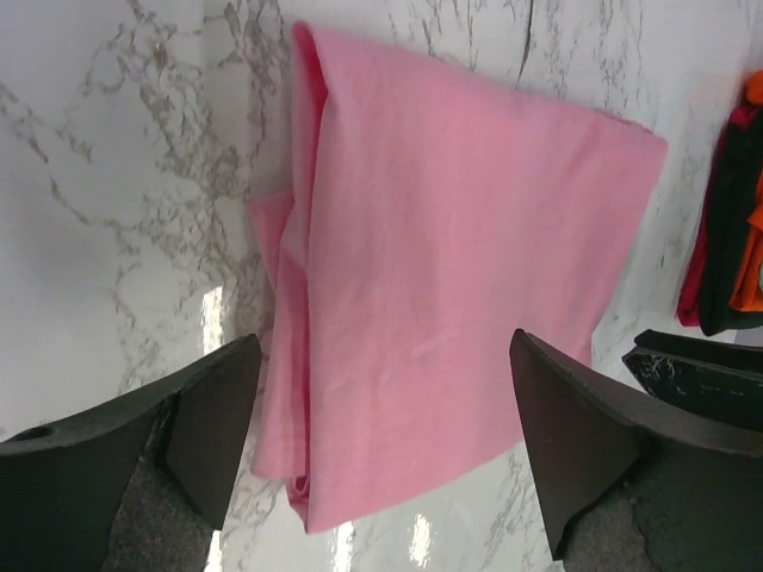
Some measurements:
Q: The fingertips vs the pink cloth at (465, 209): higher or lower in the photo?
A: Lower.
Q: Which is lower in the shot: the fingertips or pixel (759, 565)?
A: Pixel (759, 565).
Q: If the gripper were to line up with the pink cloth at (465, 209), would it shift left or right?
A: Right.
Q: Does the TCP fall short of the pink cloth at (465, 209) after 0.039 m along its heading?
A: Yes.
